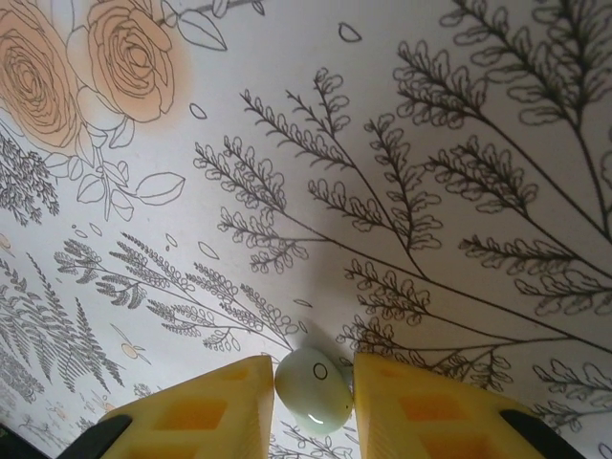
the desk at (382, 143) range from camera: 7 cm
est. distance the earbud at (313, 390) to the desk at (382, 143): 6 cm
the earbud at (313, 390) depth (from camera): 9 cm
